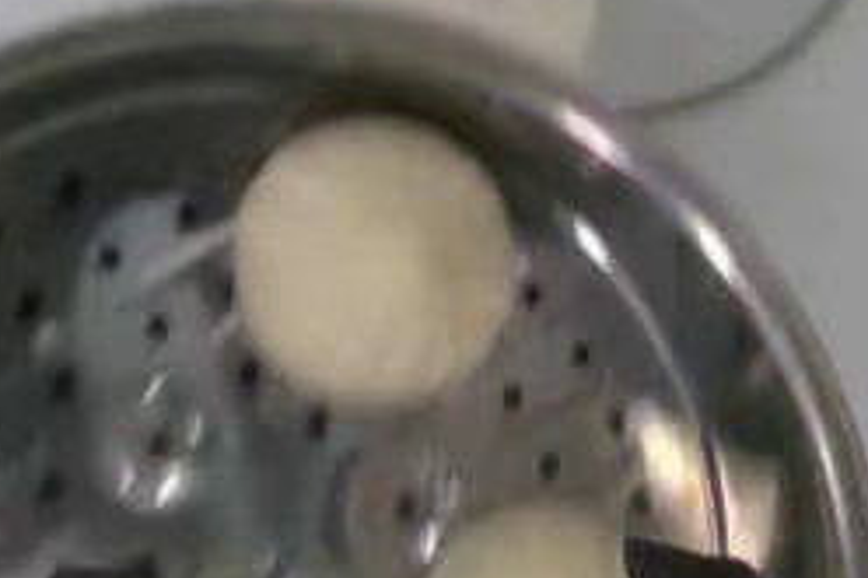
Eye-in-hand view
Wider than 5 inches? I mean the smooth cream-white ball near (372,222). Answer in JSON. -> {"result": false}
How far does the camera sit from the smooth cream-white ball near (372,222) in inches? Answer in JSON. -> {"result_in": 11.2}
